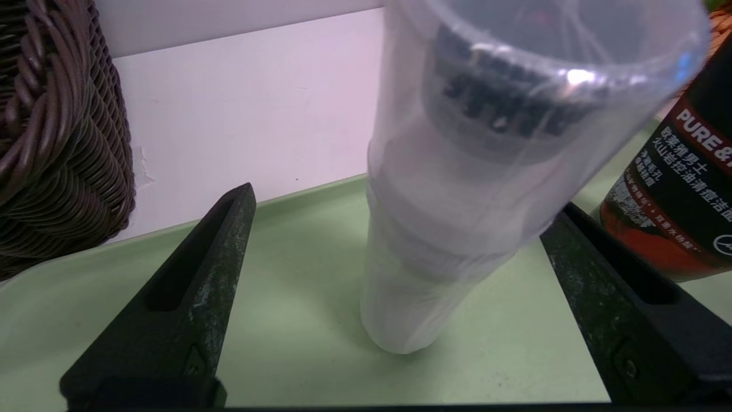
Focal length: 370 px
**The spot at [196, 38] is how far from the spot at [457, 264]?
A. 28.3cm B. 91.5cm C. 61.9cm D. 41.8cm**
A

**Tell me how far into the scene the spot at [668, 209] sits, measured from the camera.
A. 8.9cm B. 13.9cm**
B

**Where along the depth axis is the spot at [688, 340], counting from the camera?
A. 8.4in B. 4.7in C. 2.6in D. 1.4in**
C

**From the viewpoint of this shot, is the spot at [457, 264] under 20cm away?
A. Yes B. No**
A

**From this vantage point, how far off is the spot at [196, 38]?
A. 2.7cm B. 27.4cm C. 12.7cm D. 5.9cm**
B

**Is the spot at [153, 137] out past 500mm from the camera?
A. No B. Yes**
A

